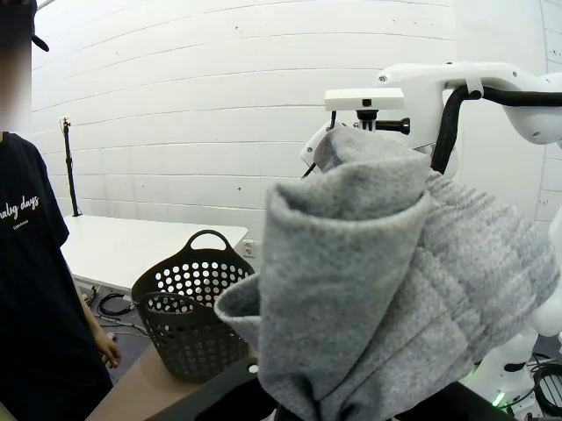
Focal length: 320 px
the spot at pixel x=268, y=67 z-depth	1.57 metres
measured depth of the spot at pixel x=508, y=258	0.07 metres
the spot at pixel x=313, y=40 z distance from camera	1.49 metres
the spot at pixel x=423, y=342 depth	0.07 metres
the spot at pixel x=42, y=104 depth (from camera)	1.92 metres
